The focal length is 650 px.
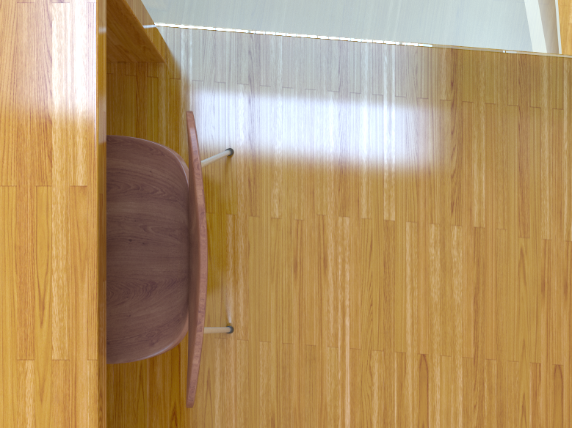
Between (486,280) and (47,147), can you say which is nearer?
(47,147)

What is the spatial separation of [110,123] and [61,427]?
2.60 ft

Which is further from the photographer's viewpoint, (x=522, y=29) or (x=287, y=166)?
(x=287, y=166)

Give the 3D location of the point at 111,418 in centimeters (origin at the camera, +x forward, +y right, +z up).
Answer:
(149, -40, -47)

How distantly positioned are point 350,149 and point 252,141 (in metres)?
0.23

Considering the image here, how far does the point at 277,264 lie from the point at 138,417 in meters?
0.48

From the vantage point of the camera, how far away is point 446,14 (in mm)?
1277

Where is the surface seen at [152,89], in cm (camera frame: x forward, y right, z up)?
(150, -31, 29)

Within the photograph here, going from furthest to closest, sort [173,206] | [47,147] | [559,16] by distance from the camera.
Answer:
[559,16] → [173,206] → [47,147]

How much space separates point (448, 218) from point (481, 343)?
300 mm

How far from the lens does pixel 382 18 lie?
133 centimetres

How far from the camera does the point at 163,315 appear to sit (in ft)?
3.67

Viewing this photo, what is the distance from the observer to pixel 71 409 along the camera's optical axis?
2.92 ft

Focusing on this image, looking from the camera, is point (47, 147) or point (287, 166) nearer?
point (47, 147)

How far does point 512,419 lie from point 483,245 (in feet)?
1.34

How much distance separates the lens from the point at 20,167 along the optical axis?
89 cm

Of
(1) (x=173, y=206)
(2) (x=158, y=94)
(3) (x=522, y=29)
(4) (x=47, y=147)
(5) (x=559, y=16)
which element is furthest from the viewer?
(2) (x=158, y=94)

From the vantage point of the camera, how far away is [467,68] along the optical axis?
152cm

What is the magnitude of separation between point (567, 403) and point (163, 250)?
1022mm

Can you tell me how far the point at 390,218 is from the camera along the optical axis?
1.51 meters

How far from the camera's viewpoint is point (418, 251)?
151 centimetres

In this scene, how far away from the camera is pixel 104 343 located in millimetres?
929

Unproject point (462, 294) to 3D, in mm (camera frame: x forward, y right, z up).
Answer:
(1517, 408, -188)
